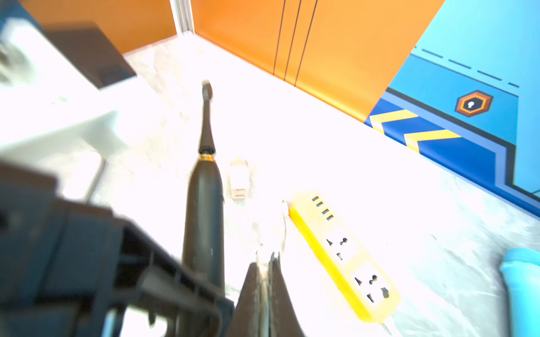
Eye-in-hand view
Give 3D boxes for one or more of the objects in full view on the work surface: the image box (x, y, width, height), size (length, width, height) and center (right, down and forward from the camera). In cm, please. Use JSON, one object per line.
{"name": "yellow power strip", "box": [289, 192, 112, 131], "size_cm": [15.7, 5.2, 3.1], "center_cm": [8.8, 10.5, 26.3]}

